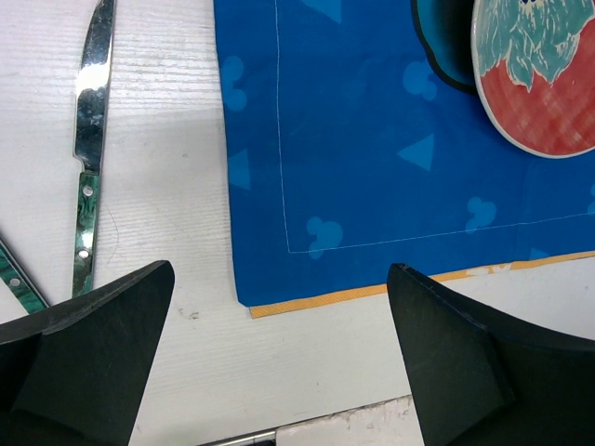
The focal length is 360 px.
If an object at the centre and the plate at (532,45) were listed from right to left, would the plate at (532,45) be listed after or before the centre object?
(1) before
(2) after
(1)
Is the plate at (532,45) closer to the image's left edge than to its right edge?
(1) no
(2) yes
(1)
